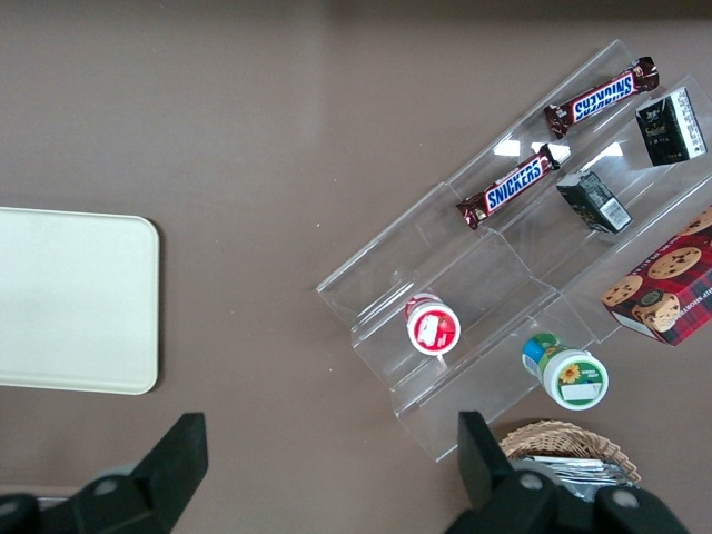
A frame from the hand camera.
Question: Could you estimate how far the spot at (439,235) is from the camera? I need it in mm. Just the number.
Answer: 593

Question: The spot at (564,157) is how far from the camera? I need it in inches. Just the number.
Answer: 22.4

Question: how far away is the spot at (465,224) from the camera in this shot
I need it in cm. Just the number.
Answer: 58.7

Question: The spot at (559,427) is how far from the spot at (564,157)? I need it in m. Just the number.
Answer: 0.355

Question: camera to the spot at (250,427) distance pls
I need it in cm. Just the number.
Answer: 63.4

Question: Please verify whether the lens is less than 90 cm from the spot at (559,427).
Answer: Yes.

